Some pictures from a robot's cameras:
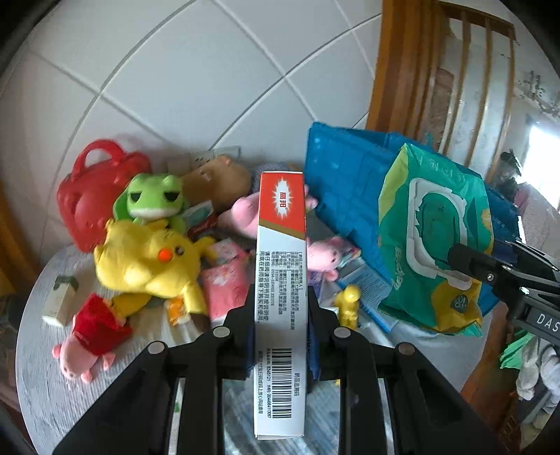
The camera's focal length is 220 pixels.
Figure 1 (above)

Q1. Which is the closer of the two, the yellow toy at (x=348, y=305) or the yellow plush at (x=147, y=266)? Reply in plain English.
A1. The yellow plush is closest.

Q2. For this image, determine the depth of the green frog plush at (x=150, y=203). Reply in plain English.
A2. It's roughly 391 mm from the lens.

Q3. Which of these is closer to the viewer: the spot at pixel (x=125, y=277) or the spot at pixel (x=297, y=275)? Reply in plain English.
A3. The spot at pixel (x=297, y=275).

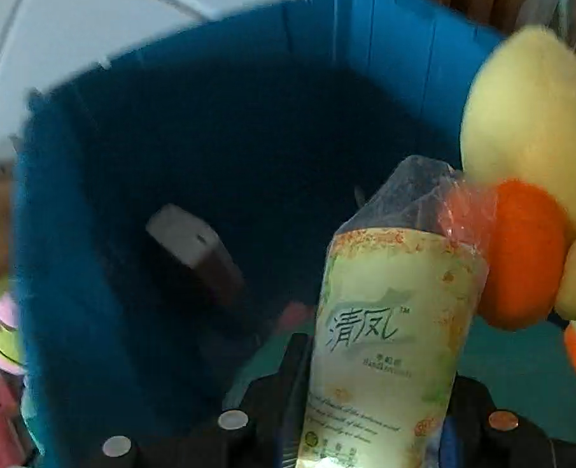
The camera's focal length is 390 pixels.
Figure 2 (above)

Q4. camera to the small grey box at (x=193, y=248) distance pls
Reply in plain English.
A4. 409 mm, roughly.

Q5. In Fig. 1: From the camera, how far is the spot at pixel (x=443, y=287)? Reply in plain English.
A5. I'd estimate 114 mm.

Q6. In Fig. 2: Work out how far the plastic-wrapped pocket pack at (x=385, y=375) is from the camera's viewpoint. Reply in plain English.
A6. 82 mm or so.

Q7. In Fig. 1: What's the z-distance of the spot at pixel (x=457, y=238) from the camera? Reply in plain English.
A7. Roughly 127 mm from the viewpoint.

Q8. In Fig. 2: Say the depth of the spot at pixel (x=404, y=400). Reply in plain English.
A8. Depth: 79 mm.

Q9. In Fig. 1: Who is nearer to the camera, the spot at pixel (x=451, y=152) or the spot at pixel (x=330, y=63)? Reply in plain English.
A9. The spot at pixel (x=330, y=63) is in front.

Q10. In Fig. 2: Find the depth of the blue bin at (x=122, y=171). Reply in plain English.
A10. Close to 417 mm.

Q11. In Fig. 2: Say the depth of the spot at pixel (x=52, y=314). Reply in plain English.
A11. 168 mm or so.

